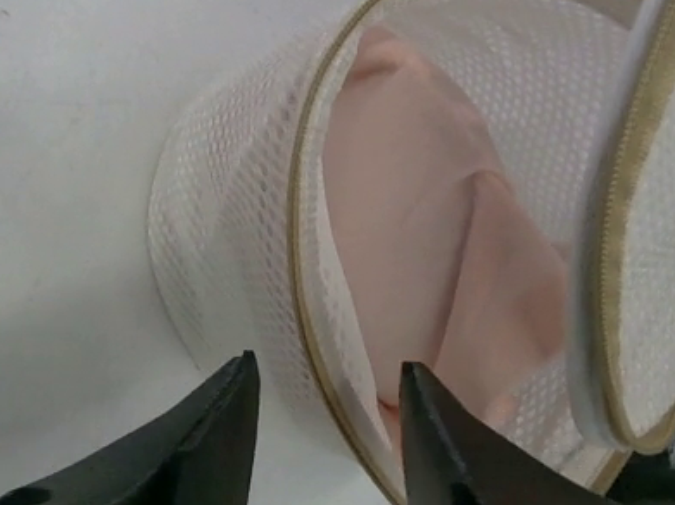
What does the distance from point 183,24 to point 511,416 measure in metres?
0.209

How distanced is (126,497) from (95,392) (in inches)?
7.54

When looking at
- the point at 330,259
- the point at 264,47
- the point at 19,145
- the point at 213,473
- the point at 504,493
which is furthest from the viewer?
the point at 264,47

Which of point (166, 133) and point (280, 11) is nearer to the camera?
point (166, 133)

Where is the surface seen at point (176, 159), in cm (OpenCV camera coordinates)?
(-6.0, -3.4, 25.6)

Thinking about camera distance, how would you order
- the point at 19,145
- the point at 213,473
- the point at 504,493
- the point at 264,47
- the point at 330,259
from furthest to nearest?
1. the point at 264,47
2. the point at 19,145
3. the point at 330,259
4. the point at 213,473
5. the point at 504,493

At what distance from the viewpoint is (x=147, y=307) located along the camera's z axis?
0.881 ft

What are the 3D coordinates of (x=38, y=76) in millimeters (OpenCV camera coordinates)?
(-108, -64, 250)

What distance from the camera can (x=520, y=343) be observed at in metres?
0.221

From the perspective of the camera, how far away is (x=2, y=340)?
231 mm

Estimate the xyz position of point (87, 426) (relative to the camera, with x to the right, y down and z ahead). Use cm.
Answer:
(-9.2, 6.4, 24.7)

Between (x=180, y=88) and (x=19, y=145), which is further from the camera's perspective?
(x=180, y=88)

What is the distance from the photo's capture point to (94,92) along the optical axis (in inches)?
10.39

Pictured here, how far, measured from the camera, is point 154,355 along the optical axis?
26.8 centimetres

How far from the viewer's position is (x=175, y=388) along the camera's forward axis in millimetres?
273

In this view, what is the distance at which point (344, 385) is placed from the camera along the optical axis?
16.0cm

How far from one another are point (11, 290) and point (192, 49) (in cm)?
12.8

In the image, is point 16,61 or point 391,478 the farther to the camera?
point 16,61

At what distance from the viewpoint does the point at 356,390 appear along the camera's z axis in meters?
0.163

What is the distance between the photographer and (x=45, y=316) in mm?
241

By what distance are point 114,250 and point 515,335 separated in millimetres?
152

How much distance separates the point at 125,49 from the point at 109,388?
0.134 m
